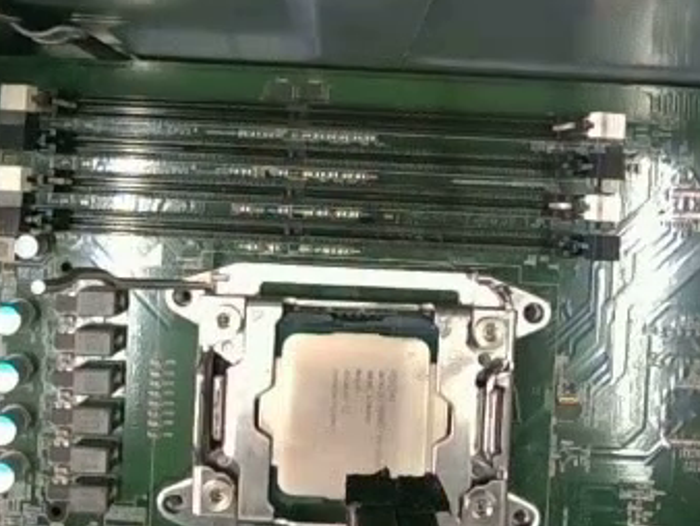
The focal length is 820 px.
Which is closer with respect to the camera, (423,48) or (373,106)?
(423,48)

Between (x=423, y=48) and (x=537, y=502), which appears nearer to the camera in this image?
(x=423, y=48)

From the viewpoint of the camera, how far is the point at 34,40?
201 millimetres

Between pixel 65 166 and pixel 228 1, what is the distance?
0.078 metres

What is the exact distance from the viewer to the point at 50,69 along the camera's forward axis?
0.218 metres

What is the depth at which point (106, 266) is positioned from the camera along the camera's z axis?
0.224 metres

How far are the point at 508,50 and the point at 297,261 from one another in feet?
0.258

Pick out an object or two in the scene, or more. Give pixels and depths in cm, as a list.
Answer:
- cpu [351,406]: 21.9 cm

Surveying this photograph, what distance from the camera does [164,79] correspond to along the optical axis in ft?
0.718

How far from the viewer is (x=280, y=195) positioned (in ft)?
0.725

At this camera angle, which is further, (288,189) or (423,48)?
(288,189)

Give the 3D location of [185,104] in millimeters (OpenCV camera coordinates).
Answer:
(-45, -43, 219)

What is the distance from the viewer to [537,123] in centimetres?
21.9

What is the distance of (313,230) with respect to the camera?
8.72 inches

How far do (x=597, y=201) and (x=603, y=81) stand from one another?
37mm

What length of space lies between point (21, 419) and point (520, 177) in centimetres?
14.9

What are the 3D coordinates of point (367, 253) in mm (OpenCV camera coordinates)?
(5, -3, 223)

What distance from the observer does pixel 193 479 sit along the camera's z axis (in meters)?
0.225
